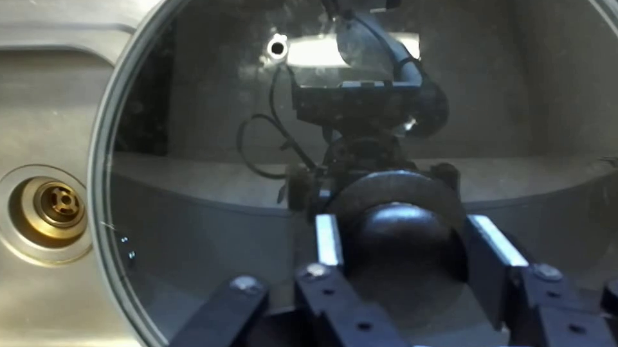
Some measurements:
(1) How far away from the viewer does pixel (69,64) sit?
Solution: around 466 mm
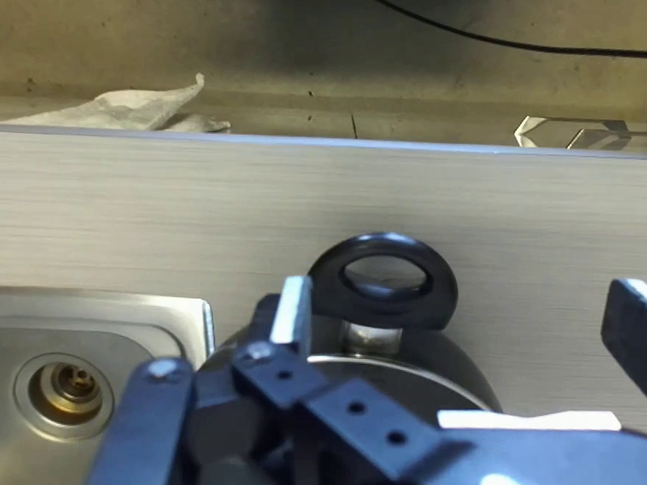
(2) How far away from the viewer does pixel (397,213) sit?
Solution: around 382 mm
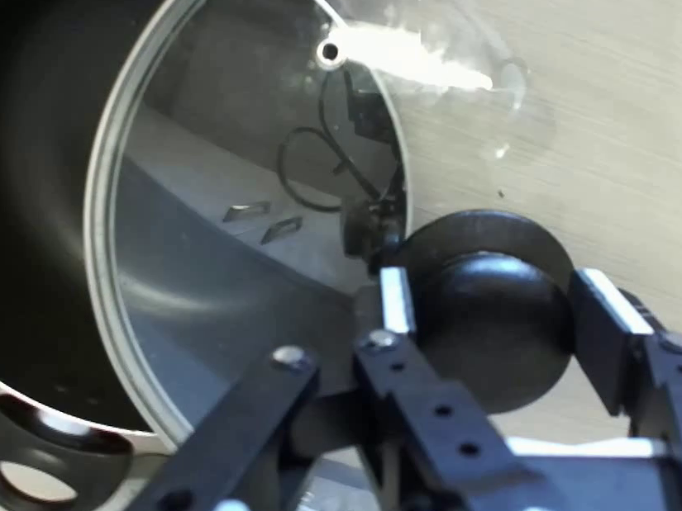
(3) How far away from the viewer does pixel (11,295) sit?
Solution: around 358 mm
